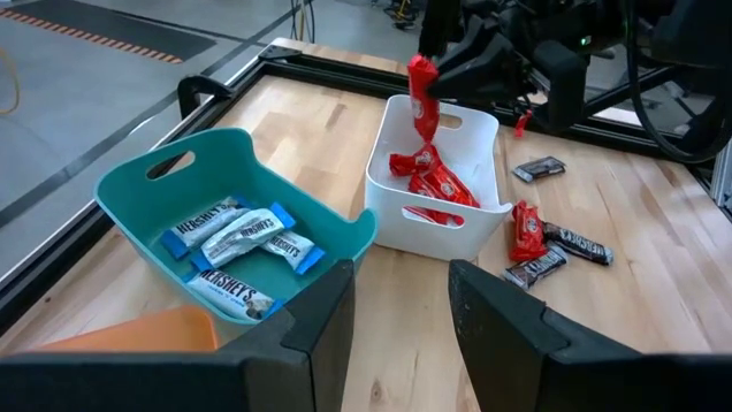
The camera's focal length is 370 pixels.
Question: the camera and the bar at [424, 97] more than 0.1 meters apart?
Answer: yes

